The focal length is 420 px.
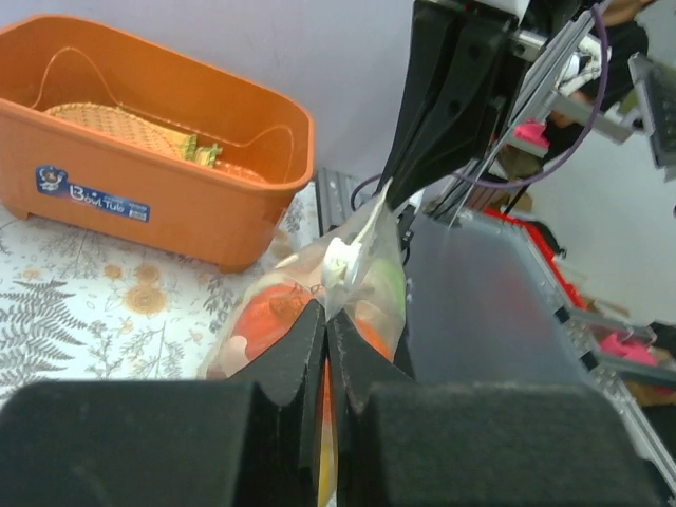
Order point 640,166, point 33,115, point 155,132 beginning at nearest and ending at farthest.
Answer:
point 33,115 < point 155,132 < point 640,166

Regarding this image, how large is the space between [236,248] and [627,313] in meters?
2.50

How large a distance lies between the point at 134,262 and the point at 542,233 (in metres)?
2.54

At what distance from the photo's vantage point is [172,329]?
47.4 centimetres

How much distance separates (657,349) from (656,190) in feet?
5.88

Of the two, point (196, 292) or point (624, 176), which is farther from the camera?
point (624, 176)

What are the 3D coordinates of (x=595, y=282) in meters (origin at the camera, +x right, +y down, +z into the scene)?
(1.577, 0.149, 2.438)

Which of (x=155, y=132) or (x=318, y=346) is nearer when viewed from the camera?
(x=318, y=346)

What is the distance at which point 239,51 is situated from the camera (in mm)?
697

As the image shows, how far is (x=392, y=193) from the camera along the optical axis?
28.1cm

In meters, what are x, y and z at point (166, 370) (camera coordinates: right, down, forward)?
(-0.173, 0.119, 0.437)

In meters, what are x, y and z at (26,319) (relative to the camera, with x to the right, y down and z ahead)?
(-0.308, 0.063, 0.416)

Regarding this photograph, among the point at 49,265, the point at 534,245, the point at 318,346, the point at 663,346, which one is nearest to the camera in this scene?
the point at 318,346

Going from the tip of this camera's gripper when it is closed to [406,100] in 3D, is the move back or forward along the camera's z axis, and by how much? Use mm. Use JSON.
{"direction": "forward", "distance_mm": 114}

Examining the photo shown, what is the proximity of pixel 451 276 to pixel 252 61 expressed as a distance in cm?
52.4

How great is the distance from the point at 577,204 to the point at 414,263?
91.78 inches

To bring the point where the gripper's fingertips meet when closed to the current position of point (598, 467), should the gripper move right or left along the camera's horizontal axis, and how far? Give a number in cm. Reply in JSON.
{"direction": "right", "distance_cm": 2.1}

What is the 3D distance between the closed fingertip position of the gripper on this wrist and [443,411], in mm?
118

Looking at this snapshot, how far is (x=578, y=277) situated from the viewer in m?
2.44

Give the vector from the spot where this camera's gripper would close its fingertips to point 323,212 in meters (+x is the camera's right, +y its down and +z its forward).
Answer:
(-0.010, -0.100, 0.616)

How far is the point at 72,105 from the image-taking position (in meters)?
0.56

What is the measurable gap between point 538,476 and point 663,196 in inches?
109.78

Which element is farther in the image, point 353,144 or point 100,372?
point 353,144

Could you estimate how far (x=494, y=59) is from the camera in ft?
0.74

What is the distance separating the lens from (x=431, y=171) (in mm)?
283

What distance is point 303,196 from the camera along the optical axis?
778 mm

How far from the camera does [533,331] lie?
29.92 inches
